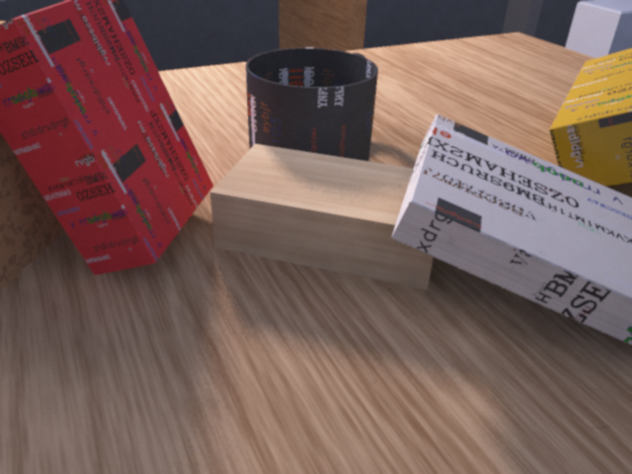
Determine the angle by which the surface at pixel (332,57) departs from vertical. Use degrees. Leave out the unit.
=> 0
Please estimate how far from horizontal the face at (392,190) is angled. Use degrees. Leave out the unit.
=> 0
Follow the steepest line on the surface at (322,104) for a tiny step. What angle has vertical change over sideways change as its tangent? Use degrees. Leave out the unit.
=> 90
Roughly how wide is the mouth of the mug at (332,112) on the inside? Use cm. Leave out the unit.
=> 6.9
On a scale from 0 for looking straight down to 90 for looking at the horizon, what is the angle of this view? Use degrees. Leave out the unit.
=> 56
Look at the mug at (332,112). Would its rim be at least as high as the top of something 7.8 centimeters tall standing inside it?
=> nope
